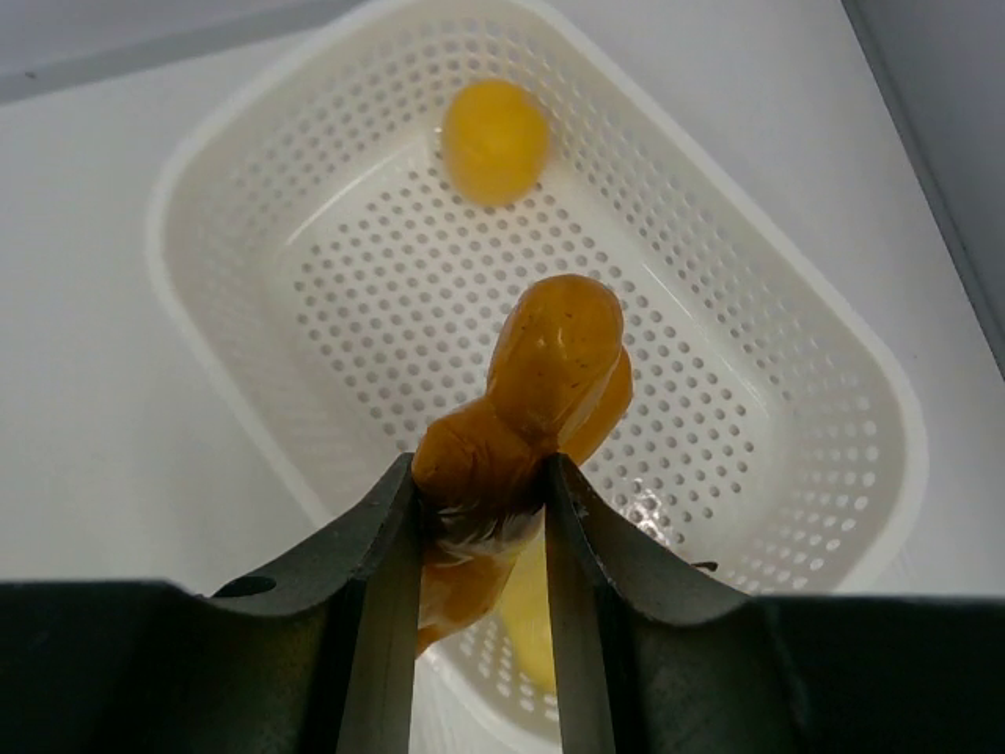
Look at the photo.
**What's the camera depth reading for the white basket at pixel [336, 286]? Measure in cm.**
Approximately 36.1 centimeters

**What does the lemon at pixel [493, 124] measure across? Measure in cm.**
Approximately 5.7 centimeters

